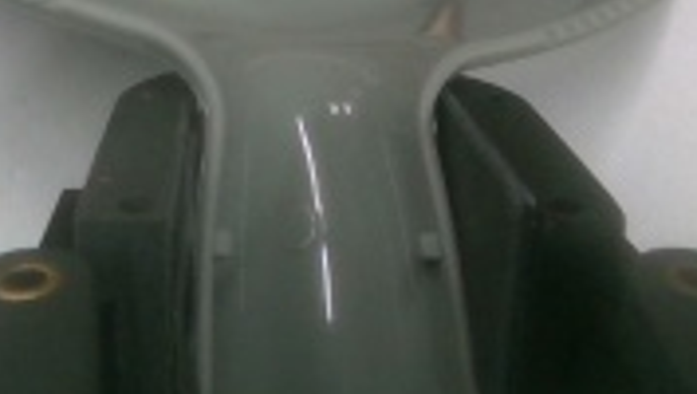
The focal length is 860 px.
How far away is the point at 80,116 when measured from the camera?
0.12 m

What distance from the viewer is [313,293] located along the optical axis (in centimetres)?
8.3

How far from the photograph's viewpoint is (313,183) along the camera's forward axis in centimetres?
8.9

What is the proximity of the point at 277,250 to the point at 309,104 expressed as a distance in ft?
0.06

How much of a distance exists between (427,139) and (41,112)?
60 millimetres

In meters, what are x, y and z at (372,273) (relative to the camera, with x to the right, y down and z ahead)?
(0.002, 0.007, 0.085)

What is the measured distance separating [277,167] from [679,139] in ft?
0.30

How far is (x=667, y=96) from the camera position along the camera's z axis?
156mm

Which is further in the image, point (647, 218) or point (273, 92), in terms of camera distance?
point (647, 218)

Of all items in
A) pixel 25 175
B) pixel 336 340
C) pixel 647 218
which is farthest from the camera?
pixel 647 218

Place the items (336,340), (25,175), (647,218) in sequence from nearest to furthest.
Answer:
(336,340), (25,175), (647,218)

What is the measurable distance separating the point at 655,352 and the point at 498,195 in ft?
0.07

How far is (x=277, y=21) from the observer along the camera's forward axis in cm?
12.4

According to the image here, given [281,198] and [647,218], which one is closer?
[281,198]

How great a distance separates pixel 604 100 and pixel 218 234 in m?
0.09

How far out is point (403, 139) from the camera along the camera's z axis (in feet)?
0.30

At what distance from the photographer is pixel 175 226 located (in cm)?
7.6

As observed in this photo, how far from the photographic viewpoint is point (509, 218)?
0.08m

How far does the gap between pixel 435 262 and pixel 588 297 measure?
15 mm

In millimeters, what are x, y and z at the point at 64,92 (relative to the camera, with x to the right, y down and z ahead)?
(-42, -15, 122)

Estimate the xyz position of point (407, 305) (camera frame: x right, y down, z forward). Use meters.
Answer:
(0.005, 0.010, 0.084)

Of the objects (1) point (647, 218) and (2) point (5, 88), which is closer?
(2) point (5, 88)

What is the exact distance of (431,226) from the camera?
0.09 m
